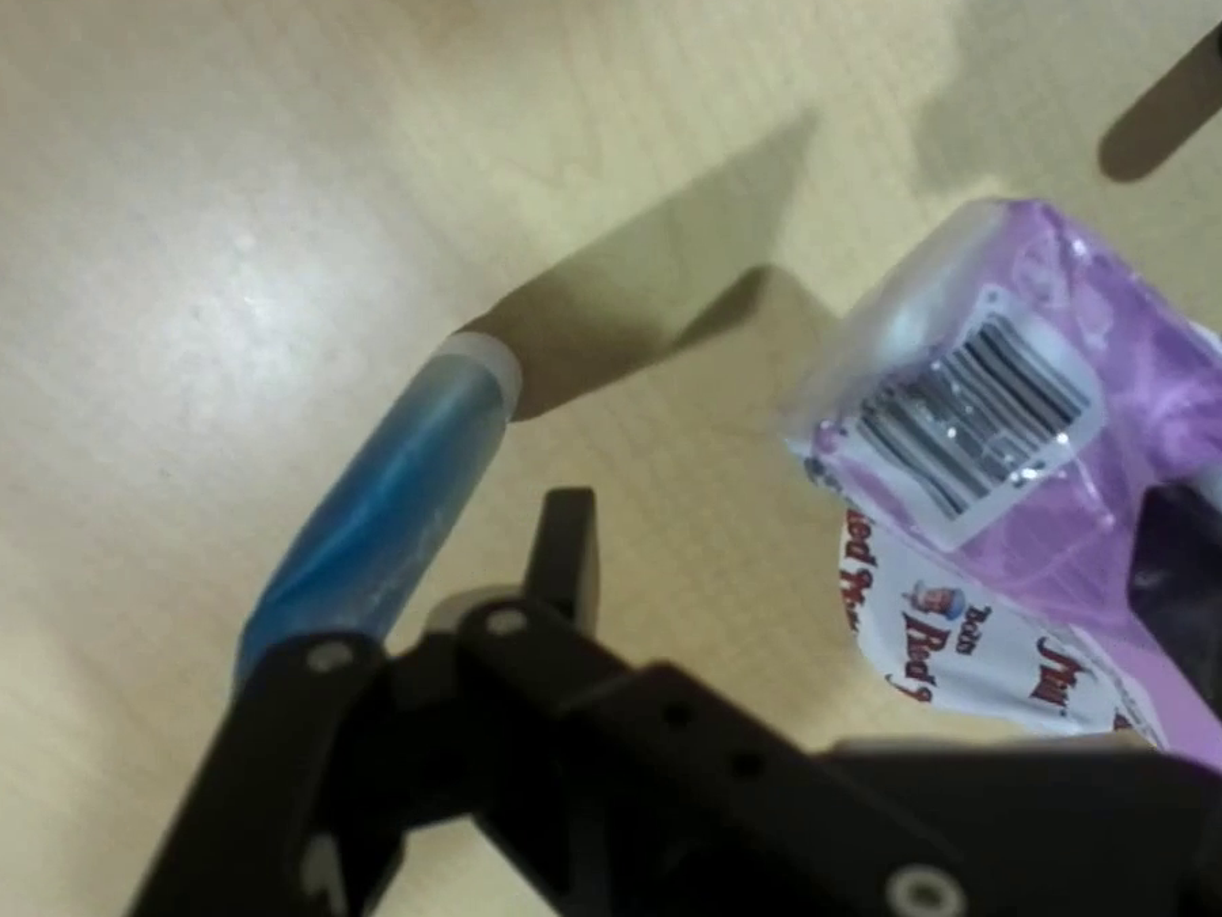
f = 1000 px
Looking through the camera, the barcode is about 16.6 cm away.
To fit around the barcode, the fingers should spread 3.3 cm.
